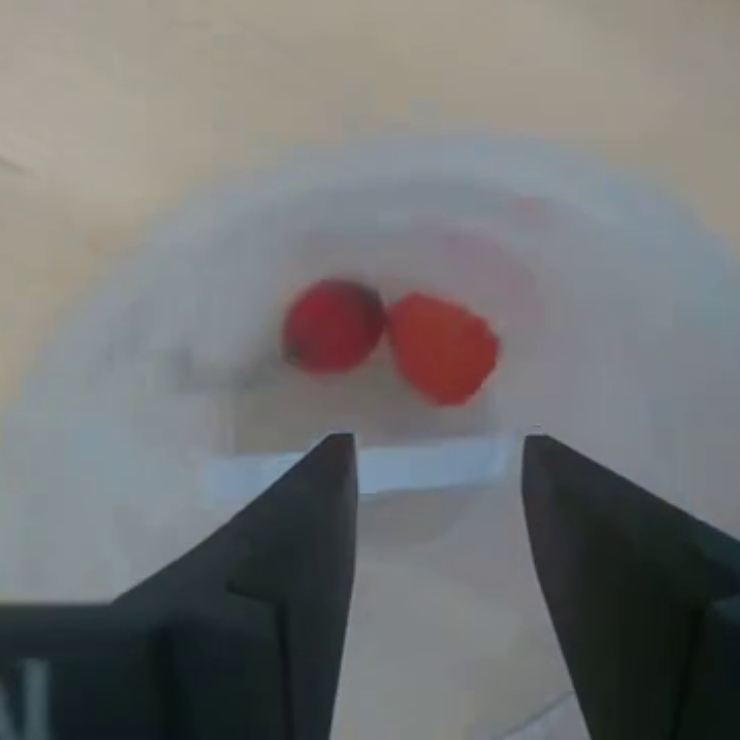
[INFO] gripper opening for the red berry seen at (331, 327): 0.02 metres
